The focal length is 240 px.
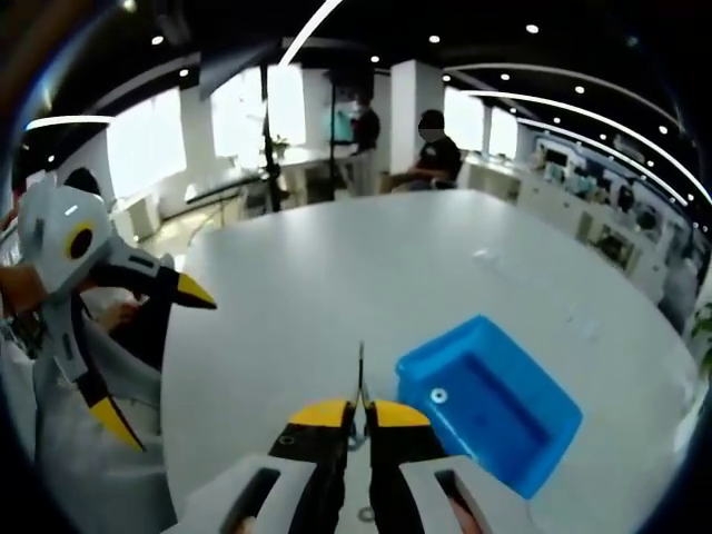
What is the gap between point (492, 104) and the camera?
3.34 m

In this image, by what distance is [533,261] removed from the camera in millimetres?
441

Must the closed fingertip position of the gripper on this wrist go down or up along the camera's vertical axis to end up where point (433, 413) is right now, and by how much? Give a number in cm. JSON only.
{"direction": "down", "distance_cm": 4.1}

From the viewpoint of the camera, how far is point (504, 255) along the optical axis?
0.46m

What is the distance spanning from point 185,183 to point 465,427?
419.0 centimetres

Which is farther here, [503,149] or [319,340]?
[503,149]

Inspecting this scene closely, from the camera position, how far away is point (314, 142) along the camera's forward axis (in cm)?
326.9

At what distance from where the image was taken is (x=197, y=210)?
3.13m

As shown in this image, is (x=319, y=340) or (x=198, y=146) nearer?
(x=319, y=340)

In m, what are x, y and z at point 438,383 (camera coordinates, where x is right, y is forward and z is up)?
(0.085, 0.226, -0.107)

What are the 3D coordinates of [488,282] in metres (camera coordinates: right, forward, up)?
(0.231, 0.375, 0.003)

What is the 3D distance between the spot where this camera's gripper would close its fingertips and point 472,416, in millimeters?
147

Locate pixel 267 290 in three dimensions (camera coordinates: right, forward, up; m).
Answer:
(-0.146, 0.356, -0.012)

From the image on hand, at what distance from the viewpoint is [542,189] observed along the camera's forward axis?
1706 mm

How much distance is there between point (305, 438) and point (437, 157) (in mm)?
2011

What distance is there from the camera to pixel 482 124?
11.889 ft

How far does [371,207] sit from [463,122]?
15.016ft

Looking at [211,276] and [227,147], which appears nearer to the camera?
[211,276]

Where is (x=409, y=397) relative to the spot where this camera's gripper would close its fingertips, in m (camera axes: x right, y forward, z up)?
(0.042, 0.065, -0.040)

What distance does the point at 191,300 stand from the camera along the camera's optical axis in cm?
17.6

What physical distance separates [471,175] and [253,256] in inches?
120.70

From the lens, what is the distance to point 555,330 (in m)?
0.27

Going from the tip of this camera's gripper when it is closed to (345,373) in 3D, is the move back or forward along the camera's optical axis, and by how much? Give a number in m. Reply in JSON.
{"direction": "forward", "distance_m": 0.116}

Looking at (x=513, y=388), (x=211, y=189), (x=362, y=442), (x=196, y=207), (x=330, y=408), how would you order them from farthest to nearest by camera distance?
(x=196, y=207) > (x=211, y=189) > (x=513, y=388) > (x=362, y=442) > (x=330, y=408)

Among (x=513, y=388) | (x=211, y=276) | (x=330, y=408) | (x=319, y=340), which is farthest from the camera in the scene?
(x=211, y=276)

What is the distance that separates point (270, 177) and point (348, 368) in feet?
2.60

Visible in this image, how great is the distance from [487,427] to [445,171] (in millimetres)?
1917
